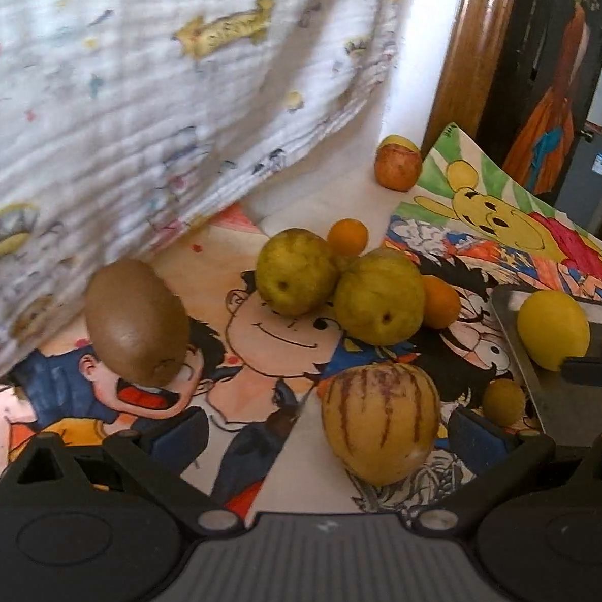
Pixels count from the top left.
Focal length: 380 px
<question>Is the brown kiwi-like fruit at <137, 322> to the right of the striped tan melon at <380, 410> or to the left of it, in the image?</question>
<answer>left</answer>
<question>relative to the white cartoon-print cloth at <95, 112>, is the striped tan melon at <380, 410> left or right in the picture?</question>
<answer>right</answer>
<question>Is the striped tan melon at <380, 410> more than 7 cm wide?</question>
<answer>nope</answer>
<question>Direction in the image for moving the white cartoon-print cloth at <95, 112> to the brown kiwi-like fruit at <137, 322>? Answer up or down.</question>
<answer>down</answer>
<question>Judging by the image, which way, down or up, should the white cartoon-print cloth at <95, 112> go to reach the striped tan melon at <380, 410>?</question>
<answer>down</answer>
